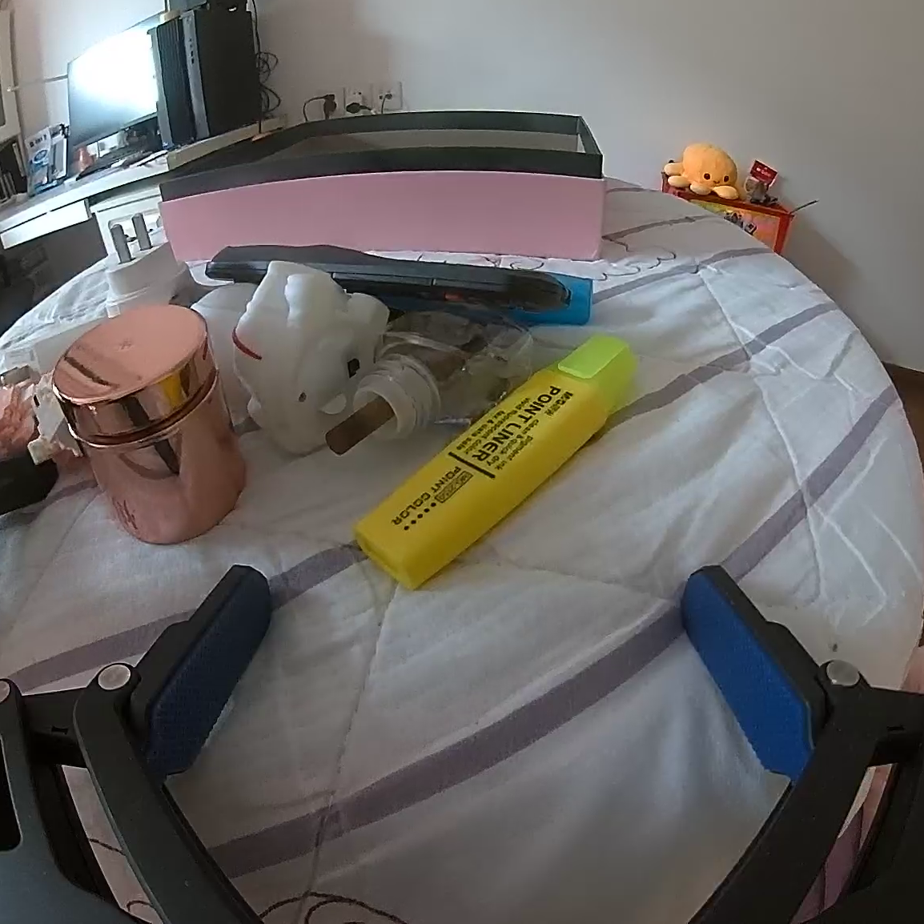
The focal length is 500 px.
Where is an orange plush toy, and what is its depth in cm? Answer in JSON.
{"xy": [707, 170], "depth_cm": 96.1}
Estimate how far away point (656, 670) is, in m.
0.09
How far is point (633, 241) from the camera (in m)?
0.27
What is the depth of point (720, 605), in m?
0.08
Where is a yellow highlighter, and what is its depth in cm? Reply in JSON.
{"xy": [489, 470], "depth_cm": 11.7}
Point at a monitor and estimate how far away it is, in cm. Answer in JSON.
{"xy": [124, 87], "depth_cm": 96.1}
